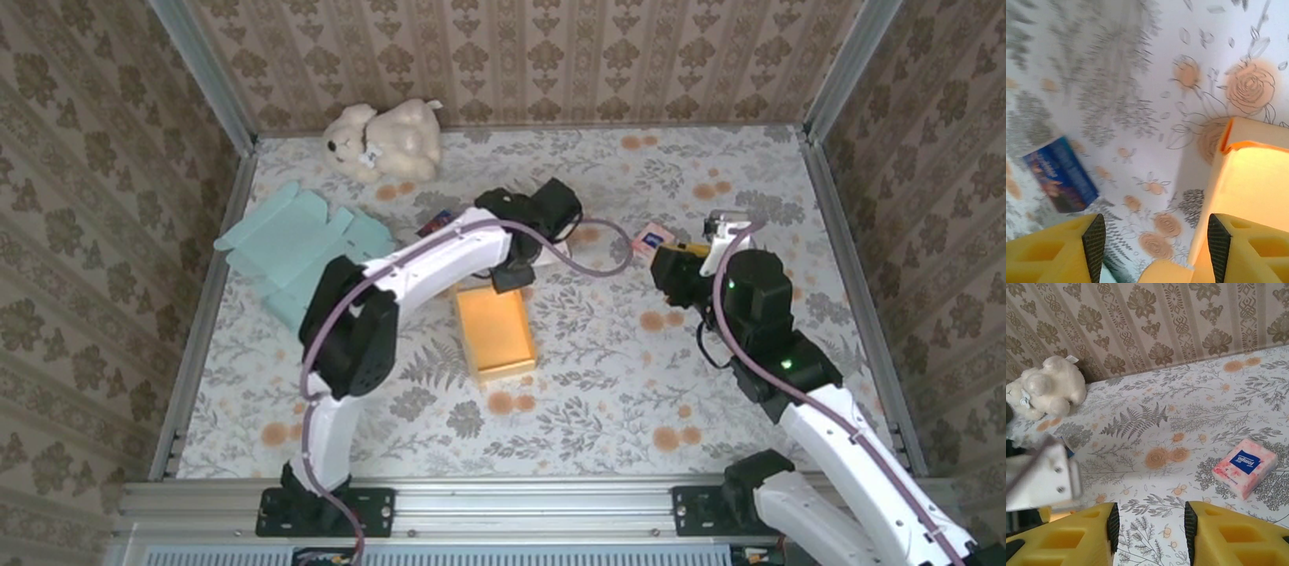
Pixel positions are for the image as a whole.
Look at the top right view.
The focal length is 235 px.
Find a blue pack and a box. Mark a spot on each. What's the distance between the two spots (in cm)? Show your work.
Blue pack: at (1059, 175), depth ≈ 22.0 cm
Box: at (1282, 187), depth ≈ 15.0 cm
Offset in the image plane ≈ 17.1 cm
Depth offset = 22.0 − 15.0 = 7.0 cm
Total distance = √(offset in the image plane² + depth offset²) = √(17.1² + 7.0²) = 18.5 cm
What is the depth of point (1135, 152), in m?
0.199
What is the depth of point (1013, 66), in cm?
22.3
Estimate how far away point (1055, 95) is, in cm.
21.4
